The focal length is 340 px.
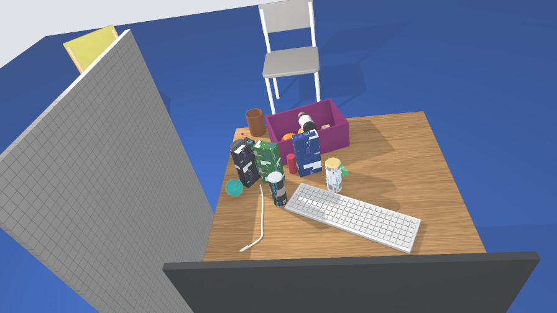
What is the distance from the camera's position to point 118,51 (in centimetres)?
125.7

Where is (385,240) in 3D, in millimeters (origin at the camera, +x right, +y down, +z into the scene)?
(328, 257, 1043)

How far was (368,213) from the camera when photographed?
112.3cm

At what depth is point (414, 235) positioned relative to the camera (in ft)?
3.411

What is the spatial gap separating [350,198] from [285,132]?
47.9 cm

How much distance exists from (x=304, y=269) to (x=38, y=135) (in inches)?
30.20

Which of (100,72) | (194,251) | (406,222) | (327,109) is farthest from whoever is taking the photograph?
(194,251)

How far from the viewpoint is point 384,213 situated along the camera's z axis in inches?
43.83

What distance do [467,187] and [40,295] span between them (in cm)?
262.3

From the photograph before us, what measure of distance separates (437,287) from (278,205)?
0.566m

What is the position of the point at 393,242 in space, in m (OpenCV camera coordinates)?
(0.350, 0.262, 1.029)

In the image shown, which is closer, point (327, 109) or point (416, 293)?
point (416, 293)

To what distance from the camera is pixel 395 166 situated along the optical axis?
4.210 feet

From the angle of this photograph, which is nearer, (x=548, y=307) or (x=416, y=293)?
(x=416, y=293)

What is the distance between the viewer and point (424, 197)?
3.796 feet

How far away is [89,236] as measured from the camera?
3.397 ft

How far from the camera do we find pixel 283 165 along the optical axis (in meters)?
1.385
